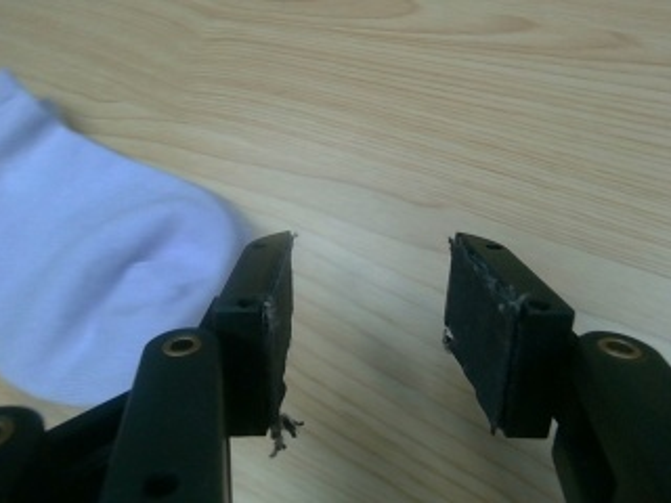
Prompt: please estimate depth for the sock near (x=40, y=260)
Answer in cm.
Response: 16cm.

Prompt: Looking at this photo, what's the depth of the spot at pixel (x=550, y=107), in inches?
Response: 7in.

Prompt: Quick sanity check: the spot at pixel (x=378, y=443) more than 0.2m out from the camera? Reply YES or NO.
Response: NO.

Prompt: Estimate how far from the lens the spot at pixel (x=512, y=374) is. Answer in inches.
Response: 3in.

